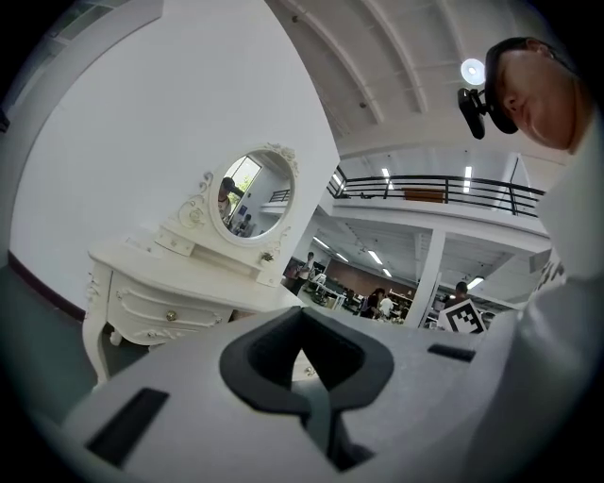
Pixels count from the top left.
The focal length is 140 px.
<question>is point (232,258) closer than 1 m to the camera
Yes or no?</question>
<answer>yes</answer>
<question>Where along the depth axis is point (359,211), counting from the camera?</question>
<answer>around 3.058 m</answer>
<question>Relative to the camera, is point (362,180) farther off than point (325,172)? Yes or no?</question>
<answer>yes</answer>
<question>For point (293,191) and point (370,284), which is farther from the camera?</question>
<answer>point (370,284)</answer>
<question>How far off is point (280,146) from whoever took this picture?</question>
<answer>around 0.804 m</answer>
